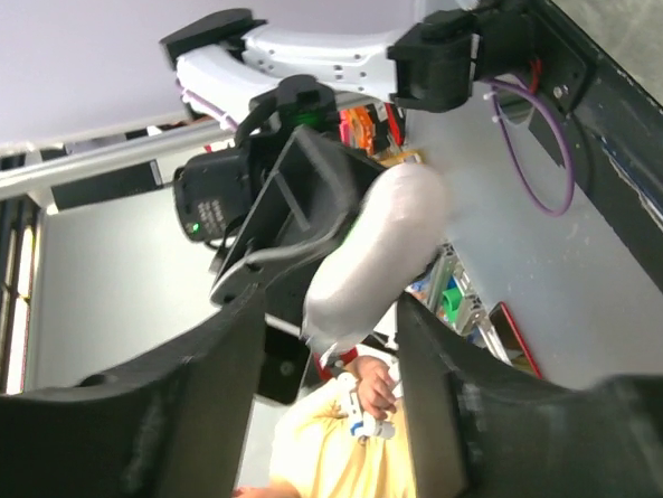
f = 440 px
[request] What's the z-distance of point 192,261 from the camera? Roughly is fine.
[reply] 119 inches
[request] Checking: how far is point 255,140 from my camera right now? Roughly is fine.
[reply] 13 inches
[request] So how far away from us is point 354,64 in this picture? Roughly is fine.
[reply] 18 inches
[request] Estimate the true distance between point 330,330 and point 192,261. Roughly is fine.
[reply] 120 inches
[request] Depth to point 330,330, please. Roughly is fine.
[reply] 5 inches
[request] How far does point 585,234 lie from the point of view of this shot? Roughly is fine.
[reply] 18 inches
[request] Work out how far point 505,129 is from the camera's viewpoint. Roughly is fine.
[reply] 22 inches
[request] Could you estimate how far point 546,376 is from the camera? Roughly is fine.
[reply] 25 inches
